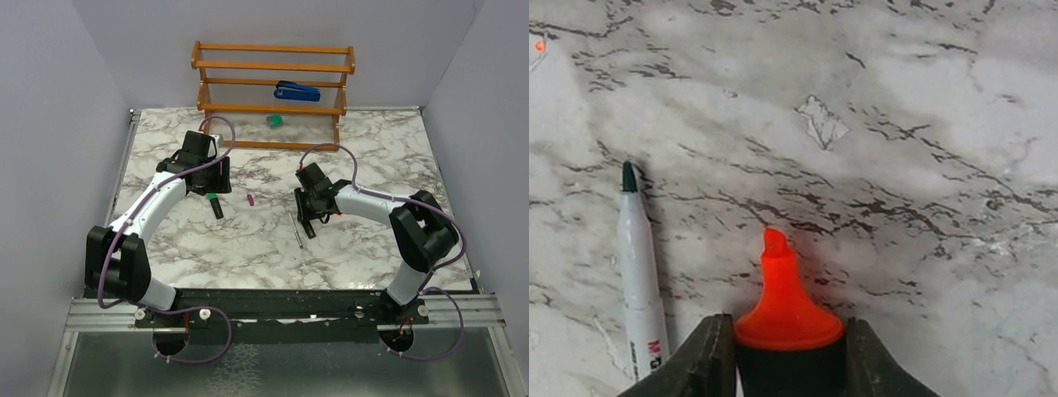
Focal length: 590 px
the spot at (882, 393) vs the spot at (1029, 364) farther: the spot at (1029, 364)
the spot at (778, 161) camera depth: 13.8 centimetres
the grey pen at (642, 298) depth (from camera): 14.7 centimetres
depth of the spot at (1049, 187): 13.0 centimetres
